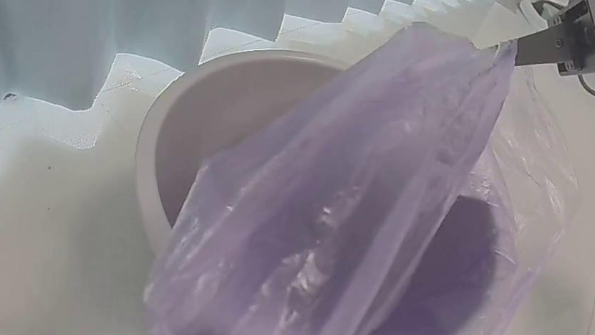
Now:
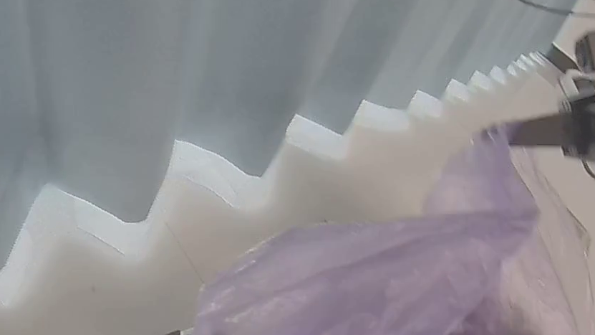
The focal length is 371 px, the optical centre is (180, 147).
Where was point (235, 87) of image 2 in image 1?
out of view
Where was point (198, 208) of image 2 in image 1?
[142, 107]
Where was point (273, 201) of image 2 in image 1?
hidden
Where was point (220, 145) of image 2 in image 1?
[155, 51]
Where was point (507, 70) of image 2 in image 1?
out of view
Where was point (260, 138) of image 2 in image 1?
[185, 35]
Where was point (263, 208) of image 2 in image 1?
hidden
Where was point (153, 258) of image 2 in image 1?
[102, 144]
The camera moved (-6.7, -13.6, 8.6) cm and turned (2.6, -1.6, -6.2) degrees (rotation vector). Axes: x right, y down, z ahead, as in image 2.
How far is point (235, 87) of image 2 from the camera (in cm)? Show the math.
In image 1: out of view, so can't triangulate
Depth by eye ≈ 47.1 cm
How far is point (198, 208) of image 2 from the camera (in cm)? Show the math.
In image 1: (142, 107)
Lens distortion: small
With the camera's turn undone = (142, 107) rotated by (-2.6, 1.6, 6.2) degrees = (156, 121)
Parallax in y = 121 − 208 = -87 px
Pixels from centre = 121 − 147 = -26 px
Depth = (focal length × move down − pixels from centre × move ahead) / parallax = (371 × (-13.6) − (-26) × 8.6) / (-87) = (-5045.6 − (-223.6)) / (-87) = -4822 / (-87) = 55.4 cm
